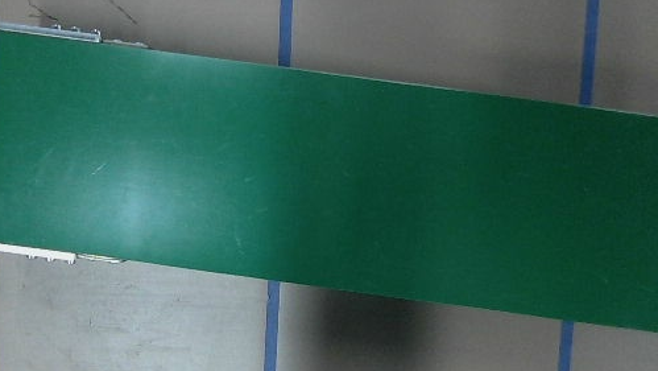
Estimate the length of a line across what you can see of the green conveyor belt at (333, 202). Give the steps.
Real size ≈ 14.7 cm
Endpoints: (322, 285), (350, 77)
Size in the image = √((350 - 322)² + (285 - 77)²) = 210 px
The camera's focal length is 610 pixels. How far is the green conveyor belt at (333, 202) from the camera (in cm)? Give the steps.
Depth = focal length × real size / size in the image = 610 × 14.7 / 210 = 42.7 cm
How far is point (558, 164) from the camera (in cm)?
42.7
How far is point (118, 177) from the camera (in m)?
0.43
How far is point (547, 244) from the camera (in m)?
0.43
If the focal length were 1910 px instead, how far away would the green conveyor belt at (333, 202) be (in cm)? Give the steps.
Depth = focal length × real size / size in the image = 1910 × 14.7 / 210 = 133.7 cm
